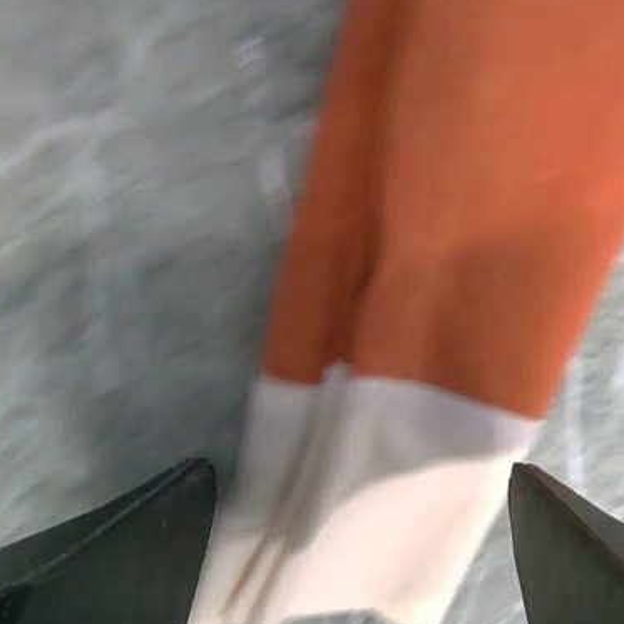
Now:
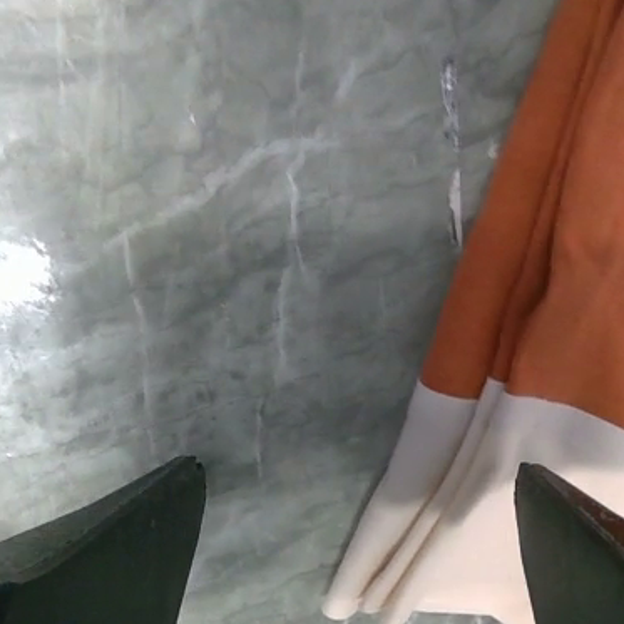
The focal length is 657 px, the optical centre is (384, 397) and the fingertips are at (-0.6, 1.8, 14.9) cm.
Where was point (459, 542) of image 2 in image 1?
[323, 537]
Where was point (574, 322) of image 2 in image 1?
[407, 298]
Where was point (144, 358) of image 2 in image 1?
out of view
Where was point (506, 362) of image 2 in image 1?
[344, 344]
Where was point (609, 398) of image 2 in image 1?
[453, 372]
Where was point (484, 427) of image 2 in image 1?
[331, 413]
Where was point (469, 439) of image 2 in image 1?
[318, 427]
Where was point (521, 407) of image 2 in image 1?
[366, 389]
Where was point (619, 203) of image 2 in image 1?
[435, 180]
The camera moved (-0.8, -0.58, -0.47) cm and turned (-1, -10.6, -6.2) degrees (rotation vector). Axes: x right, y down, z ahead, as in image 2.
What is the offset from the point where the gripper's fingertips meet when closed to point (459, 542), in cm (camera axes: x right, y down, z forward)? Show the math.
In image 1: (323, 537)
Lens distortion: small
Without the rotation = (323, 537) rotated by (1, 10.6, 6.2) degrees = (431, 524)
Disparity in x = 431 - 459 = -28 px
Pixels from centre = 431 - 384 = 47 px
Depth = (focal length × move right - pixels from centre × move ahead) / disparity = (657 × (-0.8) - 47 × (-0.47)) / (-28) = (-525.6 - (-22.09)) / (-28) = -503.51 / (-28) = 18.0 cm
Right of the camera = (x - centre x) × depth / focal length = (459 - 384) × 18.0 / 657 = 2.1 cm
Down from the camera = (y - centre y) × depth / focal length = (542 - 397) × 18.0 / 657 = 4.0 cm
Offset = (right, down, depth) - fingertips = (2.1, 4.0, 18.0) - (-0.6, 1.8, 14.9) = (2.7, 2.2, 3.1) cm
Between the fingers? no
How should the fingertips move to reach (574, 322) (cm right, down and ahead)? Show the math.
In image 1: (407, 298)
Lens distortion: small
Without the rotation = (407, 298) rotated by (1, 10.6, 6.2) degrees = (543, 293)
Disparity in x = 543 - 574 = -31 px
Pixels from centre = 543 - 384 = 159 px
Depth = (focal length × move right - pixels from centre × move ahead) / disparity = (657 × (-0.8) - 159 × (-0.47)) / (-31) = (-525.6 - (-74.73)) / (-31) = -450.87 / (-31) = 14.5 cm
Right of the camera = (x - centre x) × depth / focal length = (574 - 384) × 14.5 / 657 = 4.2 cm
Down from the camera = (y - centre y) × depth / focal length = (322 - 397) × 14.5 / 657 = -1.7 cm
Offset = (right, down, depth) - fingertips = (4.2, -1.7, 14.5) - (-0.6, 1.8, 14.9) = (4.8, -3.5, -0.4) cm
Between the fingers? no
